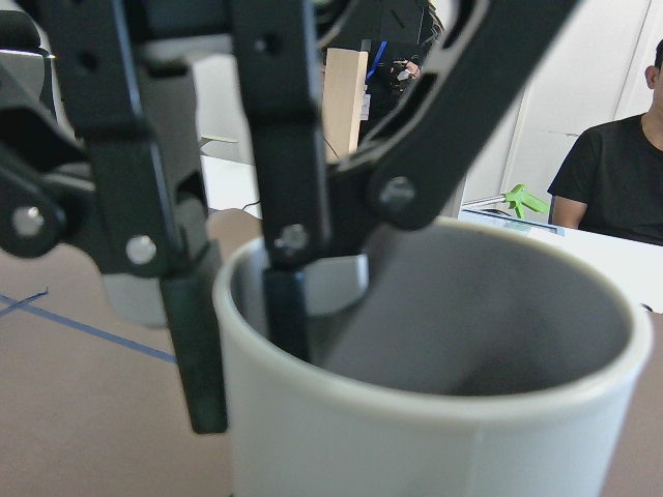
1. How far does point (10, 375) sit from point (611, 200) in centimetres? Digits only.
150.7
2. How far does point (171, 390) sit from point (411, 476) in centimetres? Digits only.
40.3
3. How far does point (248, 265) sit from point (161, 85) in centimetres? Digits only.
4.4
4. What's the range from the camera to point (55, 191) in centimetres? Digits only.
9.3
5. Can you tell how far point (161, 85) is from the camera in centimetres? Digits only.
9.0
6. In this picture, how far from the camera is point (611, 200) in centimetres? Digits only.
141.3
7. Find the depth of point (171, 390). (in centimetres) Digits only.
43.5
8. Less than 20 cm from the camera: is that where point (411, 476) is?
yes
